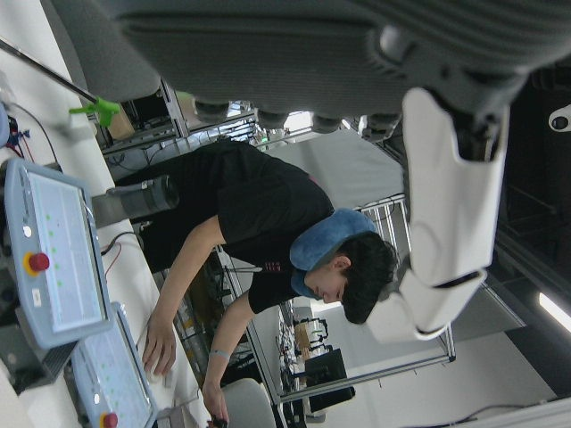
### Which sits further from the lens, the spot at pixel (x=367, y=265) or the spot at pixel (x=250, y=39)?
the spot at pixel (x=367, y=265)

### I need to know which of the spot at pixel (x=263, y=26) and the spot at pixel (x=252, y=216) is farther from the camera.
the spot at pixel (x=252, y=216)

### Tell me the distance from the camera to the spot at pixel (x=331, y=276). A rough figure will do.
1218 millimeters

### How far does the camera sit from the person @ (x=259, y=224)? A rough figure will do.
1263 millimeters

